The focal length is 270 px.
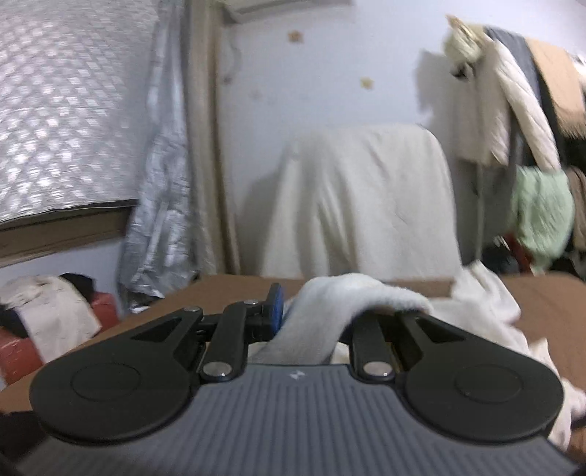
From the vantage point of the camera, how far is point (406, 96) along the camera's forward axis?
4.478 feet

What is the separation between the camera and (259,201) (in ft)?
5.316

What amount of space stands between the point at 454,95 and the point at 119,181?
5.878 ft

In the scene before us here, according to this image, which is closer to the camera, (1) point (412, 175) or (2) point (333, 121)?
(1) point (412, 175)

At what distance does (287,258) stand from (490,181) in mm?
1111

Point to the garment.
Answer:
(330, 304)

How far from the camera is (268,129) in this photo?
158.1 cm

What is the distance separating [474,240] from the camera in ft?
4.193

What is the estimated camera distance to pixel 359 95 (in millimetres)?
1436

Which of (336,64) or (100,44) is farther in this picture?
(336,64)

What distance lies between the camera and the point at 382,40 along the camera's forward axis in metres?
1.357

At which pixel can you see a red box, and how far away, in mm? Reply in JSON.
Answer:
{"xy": [106, 308], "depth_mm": 646}

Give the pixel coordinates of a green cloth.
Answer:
(542,212)

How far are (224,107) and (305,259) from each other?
1.130 meters

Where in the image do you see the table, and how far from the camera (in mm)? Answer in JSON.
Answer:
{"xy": [227, 289], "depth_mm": 966}

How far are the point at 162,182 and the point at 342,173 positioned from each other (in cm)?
85.4

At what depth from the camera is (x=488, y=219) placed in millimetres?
1200

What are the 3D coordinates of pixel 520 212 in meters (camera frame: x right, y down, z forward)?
(1.216, -0.129, 1.111)

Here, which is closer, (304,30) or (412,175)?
(412,175)

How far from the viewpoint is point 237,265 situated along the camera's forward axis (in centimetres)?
156.6

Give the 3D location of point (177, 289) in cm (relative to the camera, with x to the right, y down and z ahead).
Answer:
(-56.5, 24.9, 120.7)

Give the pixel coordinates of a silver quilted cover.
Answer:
(62, 110)
